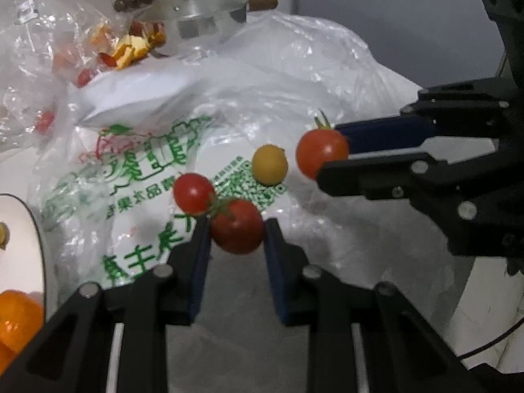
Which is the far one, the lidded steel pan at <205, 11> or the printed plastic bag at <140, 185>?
lidded steel pan

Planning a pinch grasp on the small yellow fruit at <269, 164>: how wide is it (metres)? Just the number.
0.024

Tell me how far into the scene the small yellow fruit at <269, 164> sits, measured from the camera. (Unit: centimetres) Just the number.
15.5

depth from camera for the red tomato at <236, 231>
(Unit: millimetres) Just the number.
107

